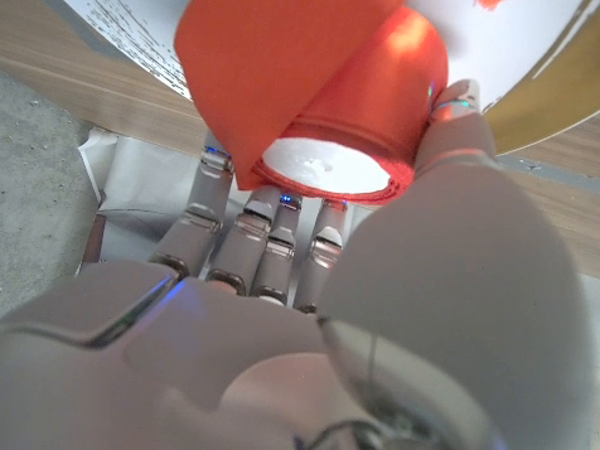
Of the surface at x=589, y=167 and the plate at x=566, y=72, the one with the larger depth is the surface at x=589, y=167.
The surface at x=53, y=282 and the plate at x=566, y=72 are 69.7 centimeters apart.
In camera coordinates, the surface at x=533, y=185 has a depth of 21.7 centimeters.
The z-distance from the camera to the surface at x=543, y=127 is 12.8 centimeters.
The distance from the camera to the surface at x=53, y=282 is 51.4 centimeters.
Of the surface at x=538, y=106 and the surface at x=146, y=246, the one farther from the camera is the surface at x=146, y=246.
